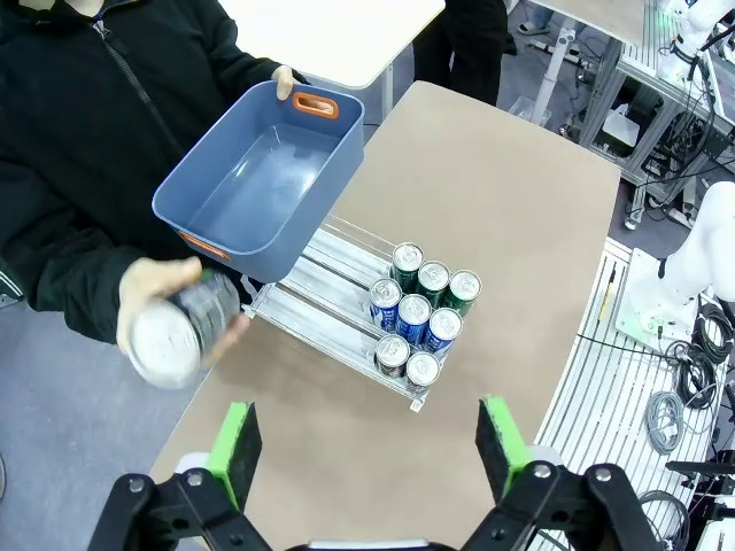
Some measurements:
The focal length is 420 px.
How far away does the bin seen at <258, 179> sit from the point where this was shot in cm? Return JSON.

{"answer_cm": 59.3}

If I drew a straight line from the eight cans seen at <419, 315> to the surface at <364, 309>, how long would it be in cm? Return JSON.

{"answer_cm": 17.0}

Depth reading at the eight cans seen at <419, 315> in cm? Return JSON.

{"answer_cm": 62.7}

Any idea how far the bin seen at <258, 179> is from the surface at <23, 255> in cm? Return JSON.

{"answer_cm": 37.1}

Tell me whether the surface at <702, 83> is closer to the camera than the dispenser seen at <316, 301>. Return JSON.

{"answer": false}

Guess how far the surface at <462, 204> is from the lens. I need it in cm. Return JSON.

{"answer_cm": 86.6}

